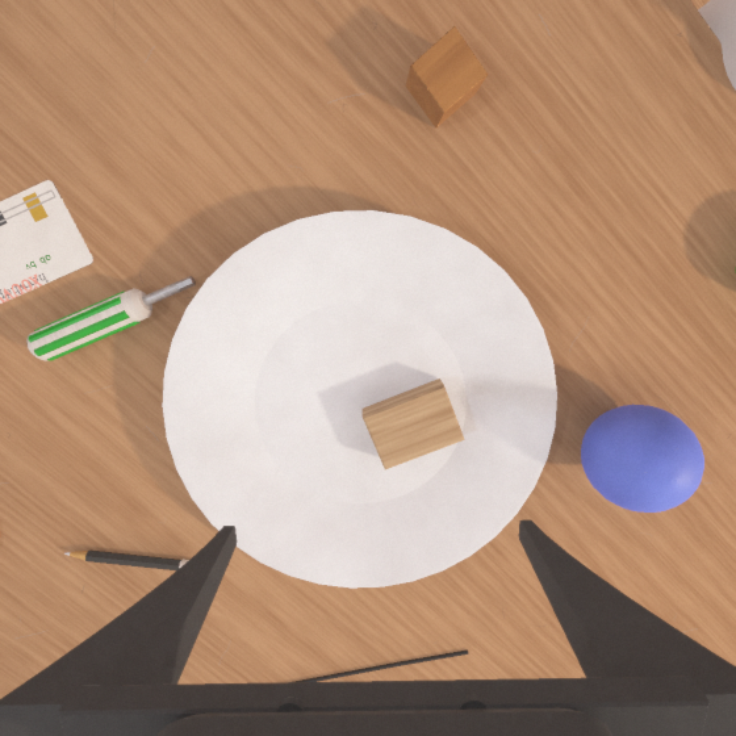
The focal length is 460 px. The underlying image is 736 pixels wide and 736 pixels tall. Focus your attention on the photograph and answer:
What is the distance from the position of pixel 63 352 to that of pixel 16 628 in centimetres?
23.1

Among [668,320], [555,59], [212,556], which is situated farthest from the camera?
[668,320]

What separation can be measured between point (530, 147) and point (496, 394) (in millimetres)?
155

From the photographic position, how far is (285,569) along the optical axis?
1.034 ft

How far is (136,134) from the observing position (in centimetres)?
27.7

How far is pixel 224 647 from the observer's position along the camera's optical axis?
0.357 metres

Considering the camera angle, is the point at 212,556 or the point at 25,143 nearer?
the point at 212,556

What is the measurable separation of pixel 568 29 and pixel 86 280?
332 mm

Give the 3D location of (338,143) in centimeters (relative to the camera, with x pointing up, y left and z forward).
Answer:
(13.7, 1.8, 27.9)

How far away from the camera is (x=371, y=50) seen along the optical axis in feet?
0.881

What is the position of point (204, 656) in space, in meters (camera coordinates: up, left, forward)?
(-0.226, 0.128, 0.359)

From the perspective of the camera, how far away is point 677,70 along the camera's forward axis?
0.894ft

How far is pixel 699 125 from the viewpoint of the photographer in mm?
279

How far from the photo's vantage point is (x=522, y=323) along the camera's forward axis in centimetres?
28.3

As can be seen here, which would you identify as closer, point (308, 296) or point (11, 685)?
point (308, 296)

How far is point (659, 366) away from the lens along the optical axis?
311mm

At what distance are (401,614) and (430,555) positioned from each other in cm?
7.0
